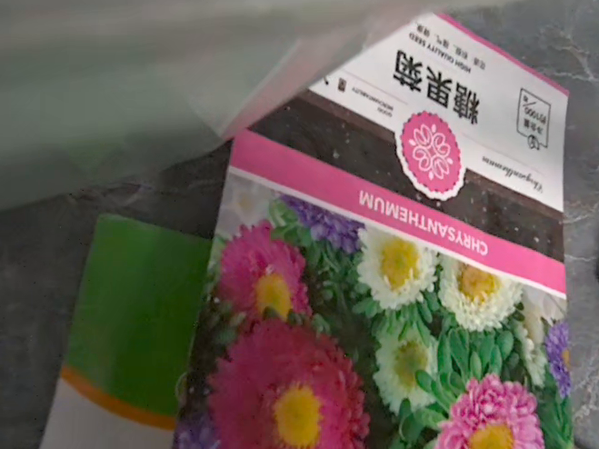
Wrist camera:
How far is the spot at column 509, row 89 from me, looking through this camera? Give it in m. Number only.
0.189

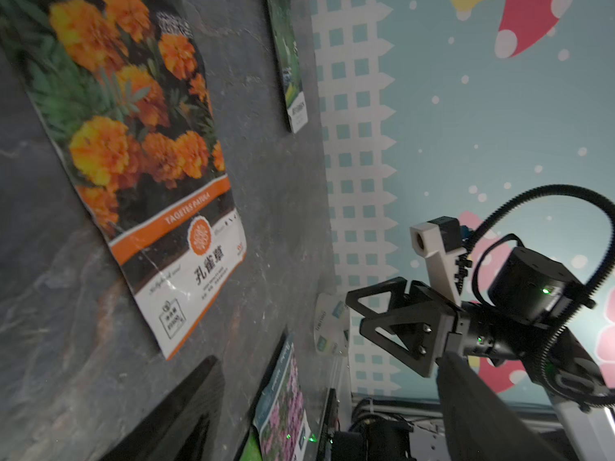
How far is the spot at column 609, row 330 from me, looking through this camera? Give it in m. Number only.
0.600

